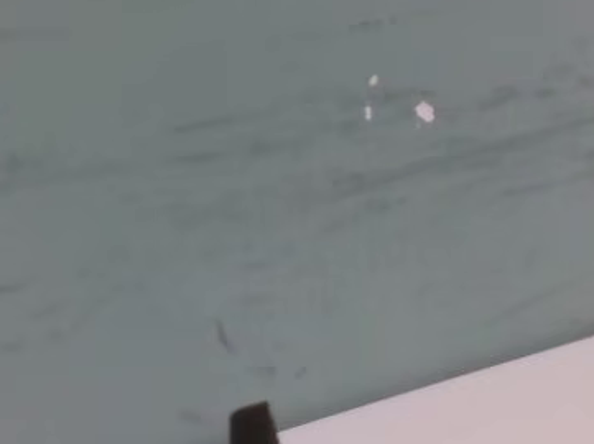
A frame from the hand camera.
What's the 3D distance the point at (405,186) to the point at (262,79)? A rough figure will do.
0.08 m.

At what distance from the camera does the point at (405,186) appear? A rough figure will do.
0.43 m.

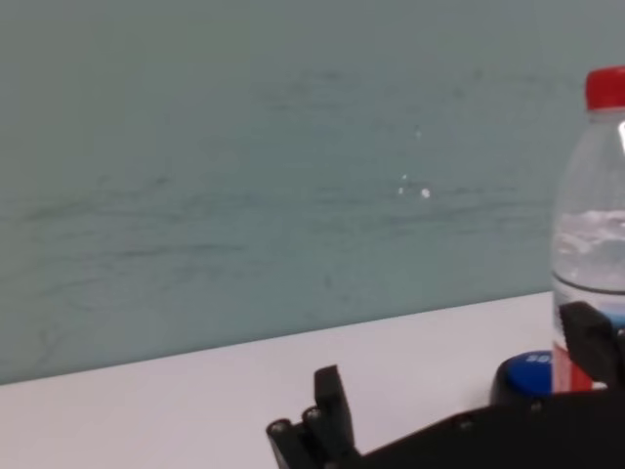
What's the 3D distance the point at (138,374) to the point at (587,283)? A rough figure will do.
0.38 m.

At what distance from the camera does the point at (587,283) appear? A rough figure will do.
0.28 m.

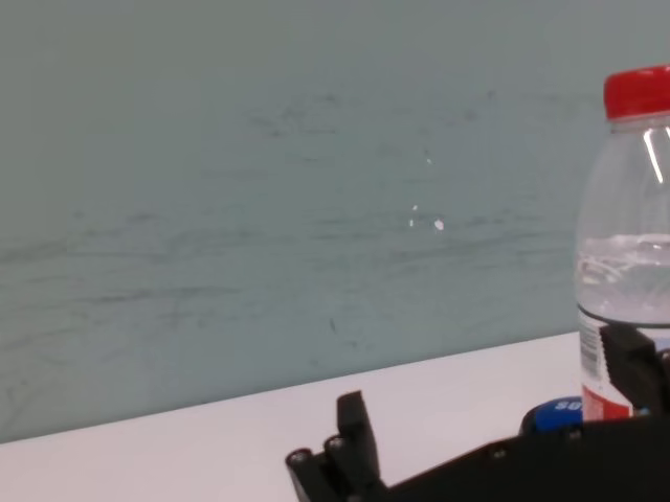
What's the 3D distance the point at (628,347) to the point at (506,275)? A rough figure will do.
0.40 m.

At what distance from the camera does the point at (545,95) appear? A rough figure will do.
0.56 m.

